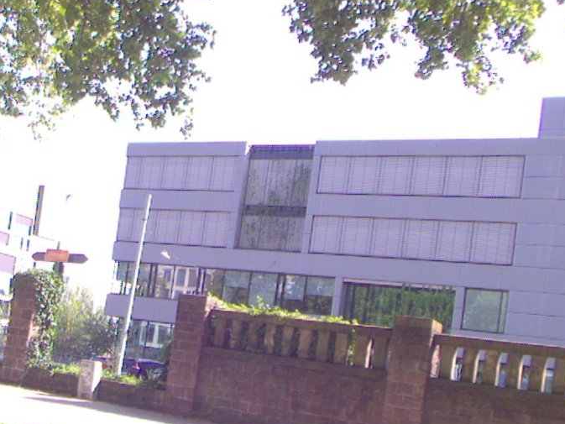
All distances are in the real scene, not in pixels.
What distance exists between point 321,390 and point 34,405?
5485mm

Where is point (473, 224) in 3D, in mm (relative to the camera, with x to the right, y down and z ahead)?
(10938, 831, 50517)

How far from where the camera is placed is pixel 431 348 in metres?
15.3

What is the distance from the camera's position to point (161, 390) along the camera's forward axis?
17195mm

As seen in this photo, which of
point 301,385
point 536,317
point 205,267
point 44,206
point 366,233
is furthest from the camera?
point 205,267

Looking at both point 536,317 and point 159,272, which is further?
point 159,272

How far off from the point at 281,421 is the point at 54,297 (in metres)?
6.95

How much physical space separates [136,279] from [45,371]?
1663 cm

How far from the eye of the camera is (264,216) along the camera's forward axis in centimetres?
5640

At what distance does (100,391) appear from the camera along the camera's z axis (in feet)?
58.3

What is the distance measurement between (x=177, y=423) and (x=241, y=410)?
1.70 m

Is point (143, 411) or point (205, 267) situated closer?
point (143, 411)

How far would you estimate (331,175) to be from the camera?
54800mm

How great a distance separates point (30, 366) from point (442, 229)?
35.8 metres

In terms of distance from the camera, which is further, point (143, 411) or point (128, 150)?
point (128, 150)

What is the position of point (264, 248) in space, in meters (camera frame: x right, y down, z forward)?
(-1.24, 2.37, 55.78)

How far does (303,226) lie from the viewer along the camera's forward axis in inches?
2174

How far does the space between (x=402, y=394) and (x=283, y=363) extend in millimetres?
2486

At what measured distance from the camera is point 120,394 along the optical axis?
17.5 metres

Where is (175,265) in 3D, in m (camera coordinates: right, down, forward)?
(-7.63, 3.66, 58.46)

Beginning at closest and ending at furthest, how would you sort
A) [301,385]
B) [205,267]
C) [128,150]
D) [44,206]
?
[301,385], [44,206], [205,267], [128,150]

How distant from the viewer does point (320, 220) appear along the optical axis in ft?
178

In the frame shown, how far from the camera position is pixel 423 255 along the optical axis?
168ft
